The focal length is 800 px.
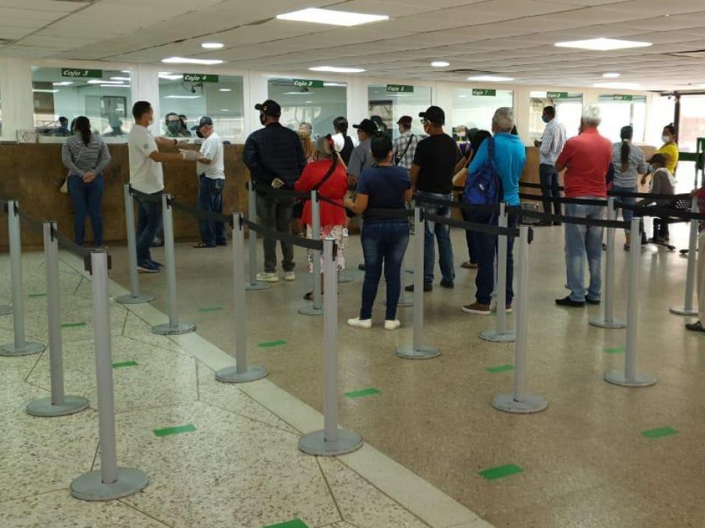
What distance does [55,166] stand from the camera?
10933mm

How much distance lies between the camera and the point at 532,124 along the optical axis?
65.6 feet

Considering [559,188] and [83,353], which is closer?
[83,353]

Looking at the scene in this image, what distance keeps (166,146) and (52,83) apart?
10.5 feet

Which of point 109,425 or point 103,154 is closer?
point 109,425

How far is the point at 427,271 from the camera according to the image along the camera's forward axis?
7.96 m

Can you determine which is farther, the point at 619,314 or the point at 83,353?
the point at 619,314

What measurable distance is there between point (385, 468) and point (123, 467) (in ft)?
4.12

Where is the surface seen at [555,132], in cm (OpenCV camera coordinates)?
(300, -195, 1188)

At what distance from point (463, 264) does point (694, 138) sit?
1613cm

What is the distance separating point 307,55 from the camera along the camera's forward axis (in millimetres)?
12224

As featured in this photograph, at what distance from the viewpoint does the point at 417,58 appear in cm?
1255

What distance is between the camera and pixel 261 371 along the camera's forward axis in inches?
210

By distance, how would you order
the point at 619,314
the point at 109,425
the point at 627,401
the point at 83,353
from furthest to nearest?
the point at 619,314 > the point at 83,353 > the point at 627,401 > the point at 109,425

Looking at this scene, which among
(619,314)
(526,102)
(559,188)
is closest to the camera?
(619,314)

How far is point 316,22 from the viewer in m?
8.45

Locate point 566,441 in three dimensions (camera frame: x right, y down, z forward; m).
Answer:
(1.12, 0.93, 4.22)

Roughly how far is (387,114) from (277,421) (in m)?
13.9

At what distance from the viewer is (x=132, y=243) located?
7.56 meters

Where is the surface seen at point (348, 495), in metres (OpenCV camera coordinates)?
(-0.02, 1.03, 3.57)

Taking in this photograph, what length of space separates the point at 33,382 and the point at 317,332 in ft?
7.18

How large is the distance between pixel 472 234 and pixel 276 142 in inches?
86.7

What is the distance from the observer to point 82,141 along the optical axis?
9.93m
